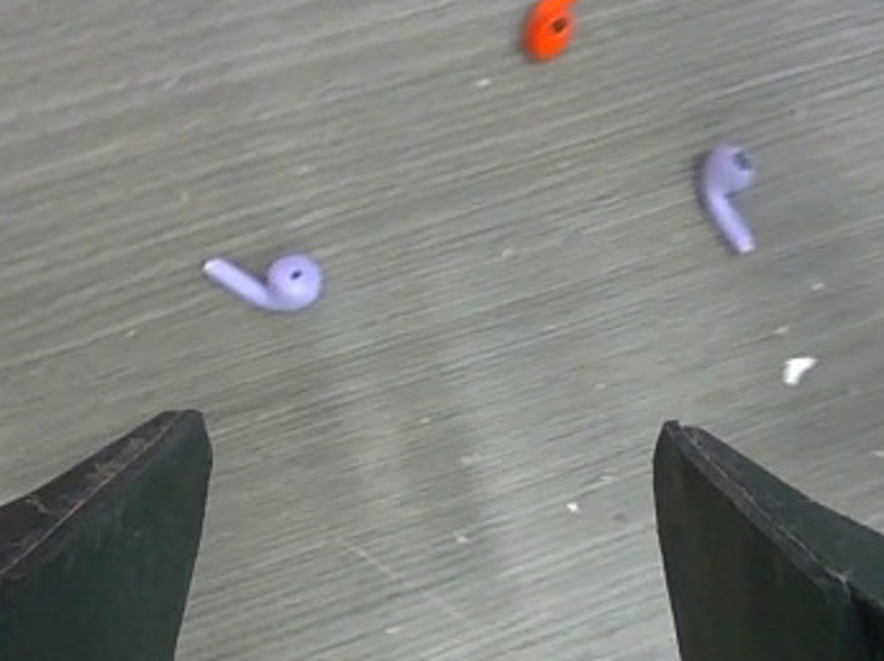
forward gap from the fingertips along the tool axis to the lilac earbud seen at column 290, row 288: 10.6 centimeters.
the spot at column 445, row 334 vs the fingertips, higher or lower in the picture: Higher.
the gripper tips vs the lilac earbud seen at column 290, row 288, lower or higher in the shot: Lower.
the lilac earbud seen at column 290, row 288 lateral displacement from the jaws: 4.0 centimeters to the left.
